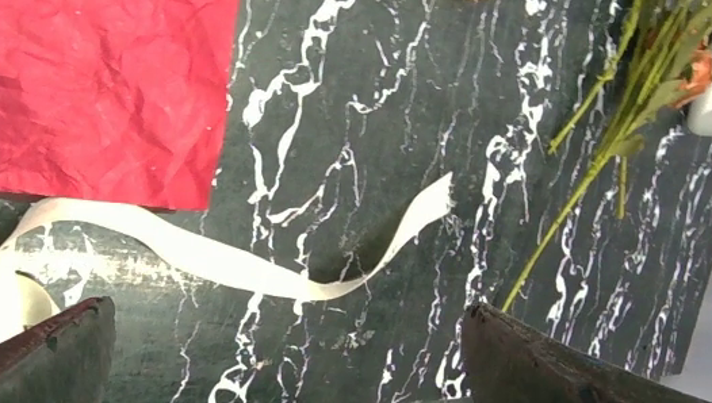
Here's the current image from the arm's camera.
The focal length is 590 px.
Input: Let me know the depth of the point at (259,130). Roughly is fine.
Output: Roughly 0.32 m.
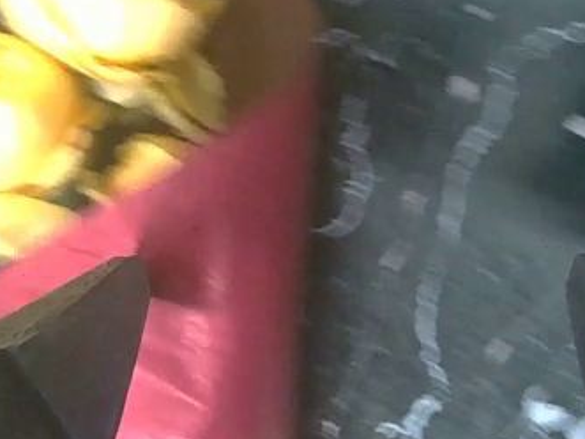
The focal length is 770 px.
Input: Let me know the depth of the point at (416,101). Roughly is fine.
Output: Roughly 0.17 m.
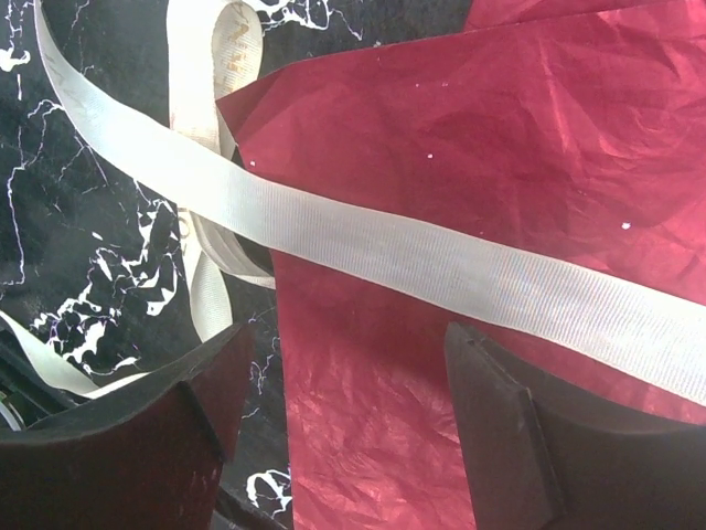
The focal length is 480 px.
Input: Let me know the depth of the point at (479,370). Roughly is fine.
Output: Roughly 0.11 m.
